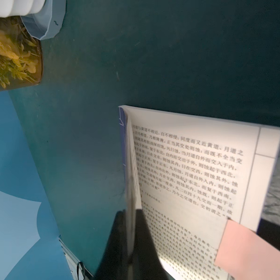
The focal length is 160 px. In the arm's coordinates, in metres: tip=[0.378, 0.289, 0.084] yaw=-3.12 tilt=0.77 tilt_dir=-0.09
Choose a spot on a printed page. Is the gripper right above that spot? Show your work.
Printed page: at (190, 169)
Spot straight below the gripper: (181, 175)
Offset right in the picture ≈ 0.006 m
Offset up in the picture ≈ 0.009 m
Picture right, in the arm's axes = (cos(yaw), sin(yaw)) = (cos(-3.12), sin(-3.12)) = (-1.000, -0.022)
Picture up, in the arm's axes = (-sin(yaw), cos(yaw)) = (0.022, -1.000)
Move = offset right × picture right + offset up × picture up = 0.006 × (-1.000, -0.022) + 0.009 × (0.022, -1.000) = (-0.006, -0.009) m
Target = tip + move = (0.378, 0.289) + (-0.006, -0.009) = (0.372, 0.280) m
Length of the move = √((-0.006)² + (-0.009)²) = 0.011 m
Lined up (within 0.02 m)? 0.011 < 0.02, so yes
